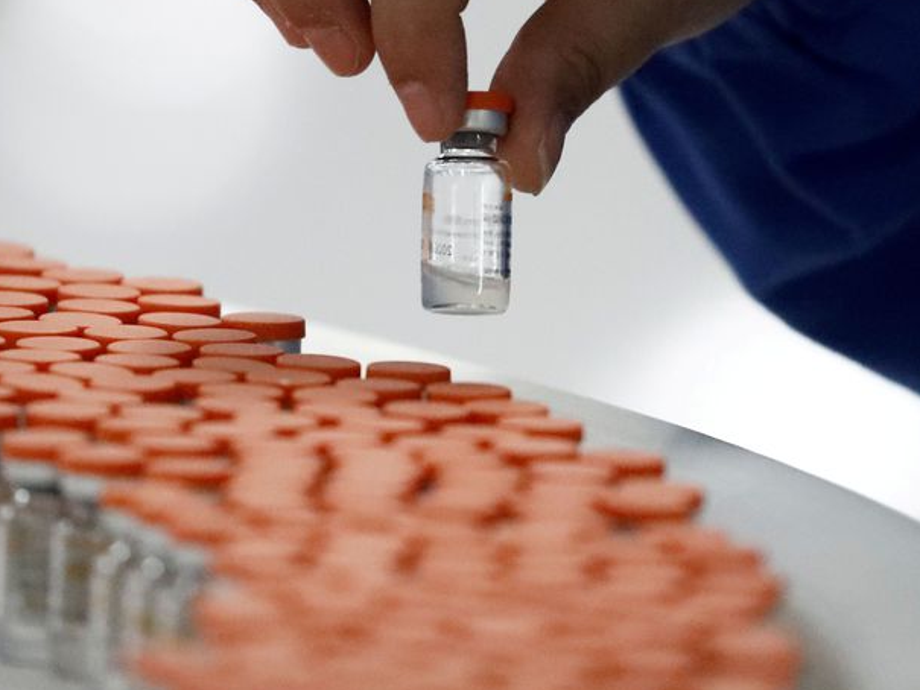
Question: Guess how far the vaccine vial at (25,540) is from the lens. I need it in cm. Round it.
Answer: 47cm

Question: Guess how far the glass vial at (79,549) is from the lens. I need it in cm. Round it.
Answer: 47cm

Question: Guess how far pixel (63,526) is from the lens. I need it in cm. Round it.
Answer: 47cm

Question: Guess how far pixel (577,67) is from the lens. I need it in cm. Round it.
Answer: 56cm

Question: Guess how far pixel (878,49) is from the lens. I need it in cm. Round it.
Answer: 66cm

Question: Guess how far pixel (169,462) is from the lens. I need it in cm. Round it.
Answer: 48cm

